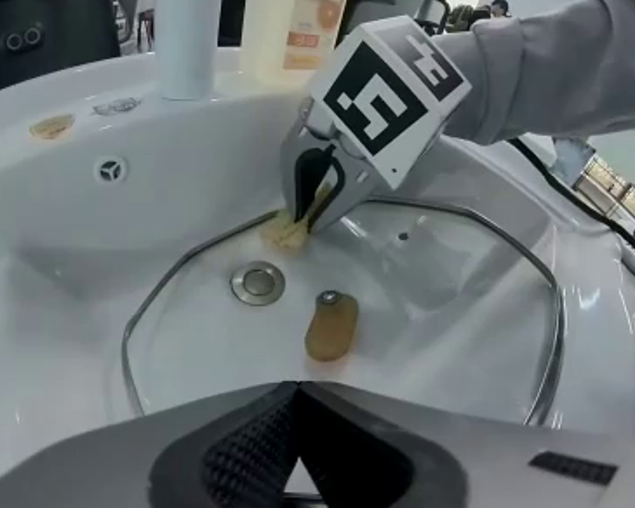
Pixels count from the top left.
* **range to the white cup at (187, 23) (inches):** 6.0
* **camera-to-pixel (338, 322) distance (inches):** 8.0
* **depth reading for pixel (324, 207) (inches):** 10.1
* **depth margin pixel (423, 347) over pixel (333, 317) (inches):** 2.1
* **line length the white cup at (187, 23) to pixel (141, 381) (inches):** 11.2
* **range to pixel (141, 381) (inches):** 6.4
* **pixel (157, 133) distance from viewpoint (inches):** 7.1
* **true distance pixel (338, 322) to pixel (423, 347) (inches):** 4.4
